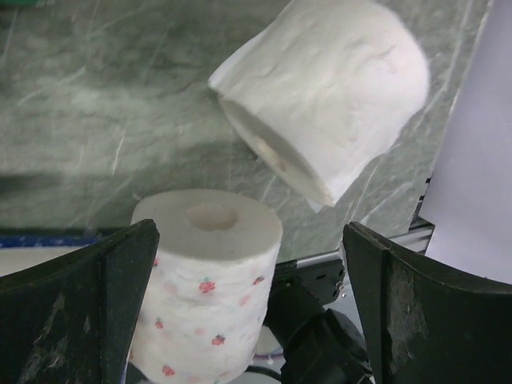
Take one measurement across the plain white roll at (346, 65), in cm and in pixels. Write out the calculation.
True span ~ 13.8 cm
Edge pixels: (257, 155), (396, 16)
Span in the image = sqrt((396 - 257)**2 + (155 - 16)**2) = 197 px
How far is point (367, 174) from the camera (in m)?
0.379
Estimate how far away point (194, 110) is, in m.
0.245
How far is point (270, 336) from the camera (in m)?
0.401
